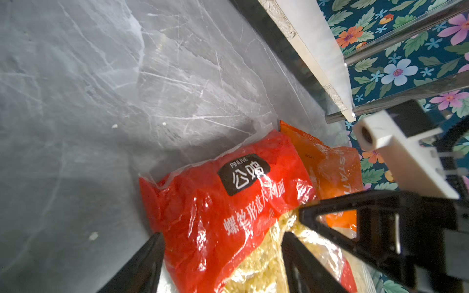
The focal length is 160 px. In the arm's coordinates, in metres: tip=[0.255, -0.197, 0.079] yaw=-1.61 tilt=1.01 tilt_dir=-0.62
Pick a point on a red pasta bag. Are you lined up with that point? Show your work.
Red pasta bag: at (215, 205)
Going straight down, the gripper lands at: (194, 232)
Gap right in the picture ≈ 0.015 m
Gap up in the picture ≈ 0.018 m
Picture right, in the arm's axes = (cos(yaw), sin(yaw)) = (cos(-1.61), sin(-1.61)) = (-0.039, -0.999)
Picture up, in the arm's axes = (-sin(yaw), cos(yaw)) = (0.999, -0.039)
Move = gap right · picture right + gap up · picture up = 0.015 · (-0.039, -0.999) + 0.018 · (0.999, -0.039) = (0.017, -0.016) m
New position = tip + move = (0.255, -0.197) + (0.017, -0.016) = (0.272, -0.213) m
Distance to move = √(0.017² + (-0.016)²) = 0.023 m
Lined up (within 0.02 m)? 0.023 ≥ 0.02, so no
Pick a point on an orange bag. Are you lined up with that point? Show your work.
Orange bag: at (333, 166)
Going straight down, the gripper lands at: (194, 232)
Gap right in the picture ≈ 0.235 m
Gap up in the picture ≈ 0.074 m
Picture right, in the arm's axes = (cos(yaw), sin(yaw)) = (cos(-1.61), sin(-1.61)) = (-0.039, -0.999)
Picture up, in the arm's axes = (-sin(yaw), cos(yaw)) = (0.999, -0.039)
Move = gap right · picture right + gap up · picture up = 0.235 · (-0.039, -0.999) + 0.074 · (0.999, -0.039) = (0.065, -0.238) m
New position = tip + move = (0.255, -0.197) + (0.065, -0.238) = (0.320, -0.435) m
Distance to move = √(0.065² + (-0.238)²) = 0.247 m
Lined up (within 0.02 m)? 0.247 ≥ 0.02, so no
